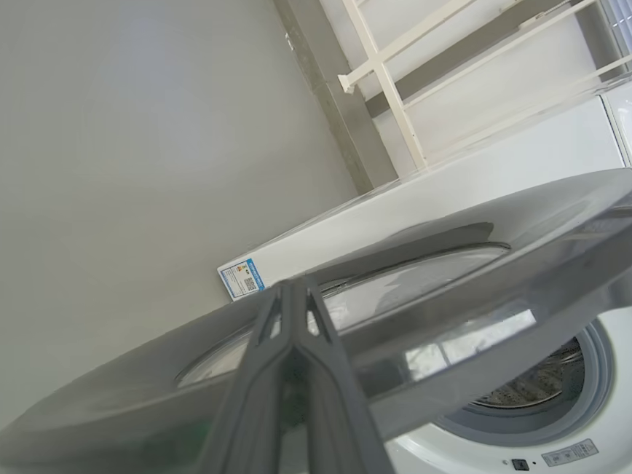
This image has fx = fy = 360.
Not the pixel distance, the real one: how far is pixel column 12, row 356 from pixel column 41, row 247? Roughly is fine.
about 6 inches

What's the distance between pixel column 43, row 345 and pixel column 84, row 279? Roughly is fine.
about 4 inches

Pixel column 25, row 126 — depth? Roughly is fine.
about 19 inches

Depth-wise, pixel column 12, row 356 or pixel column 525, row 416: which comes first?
pixel column 12, row 356

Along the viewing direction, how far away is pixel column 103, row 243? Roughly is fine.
about 21 inches

